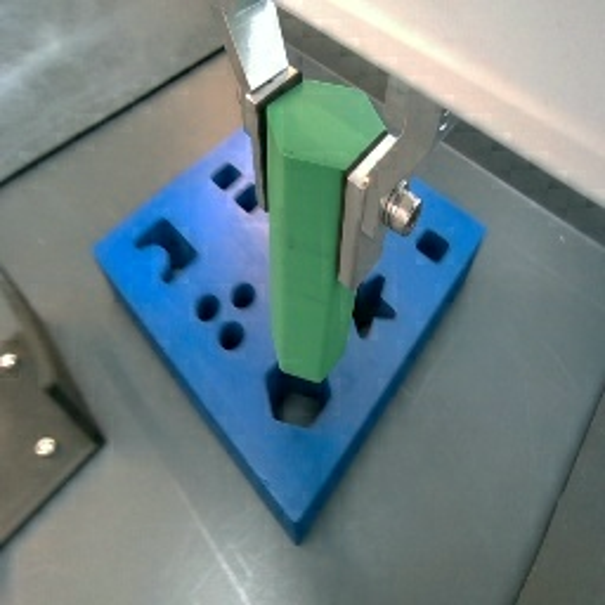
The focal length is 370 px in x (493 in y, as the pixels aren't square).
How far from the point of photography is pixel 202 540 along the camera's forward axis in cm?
24.8

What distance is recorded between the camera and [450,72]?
0.069 m

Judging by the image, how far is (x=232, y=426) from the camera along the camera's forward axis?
0.756 feet

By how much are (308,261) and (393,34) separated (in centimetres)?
7.4

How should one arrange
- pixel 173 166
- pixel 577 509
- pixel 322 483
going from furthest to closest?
pixel 173 166
pixel 577 509
pixel 322 483

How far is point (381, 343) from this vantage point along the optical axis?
25.6 centimetres

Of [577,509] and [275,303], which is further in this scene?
[577,509]

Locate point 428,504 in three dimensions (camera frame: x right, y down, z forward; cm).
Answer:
(9.3, 10.6, 25.5)

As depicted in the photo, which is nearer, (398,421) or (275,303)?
(275,303)

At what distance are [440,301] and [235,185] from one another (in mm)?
190

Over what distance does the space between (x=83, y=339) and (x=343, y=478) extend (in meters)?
0.239

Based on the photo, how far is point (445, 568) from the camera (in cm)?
23.7

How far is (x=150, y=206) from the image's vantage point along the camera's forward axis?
32.2 centimetres

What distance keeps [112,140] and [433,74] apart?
47.1 centimetres

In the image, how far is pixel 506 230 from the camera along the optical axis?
1.214 feet

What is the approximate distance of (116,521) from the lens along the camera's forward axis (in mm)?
254

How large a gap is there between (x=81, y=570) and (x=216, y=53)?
1.665 feet

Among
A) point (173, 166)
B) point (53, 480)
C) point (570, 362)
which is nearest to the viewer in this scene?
point (53, 480)

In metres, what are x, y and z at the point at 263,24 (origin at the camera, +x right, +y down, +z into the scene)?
(-0.011, -0.070, 0.123)

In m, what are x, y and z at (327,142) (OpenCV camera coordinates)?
(0.010, -0.038, 0.116)

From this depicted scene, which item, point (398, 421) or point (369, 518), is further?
point (398, 421)

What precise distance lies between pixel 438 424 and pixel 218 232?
0.208 m

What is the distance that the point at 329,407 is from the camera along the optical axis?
0.773 ft
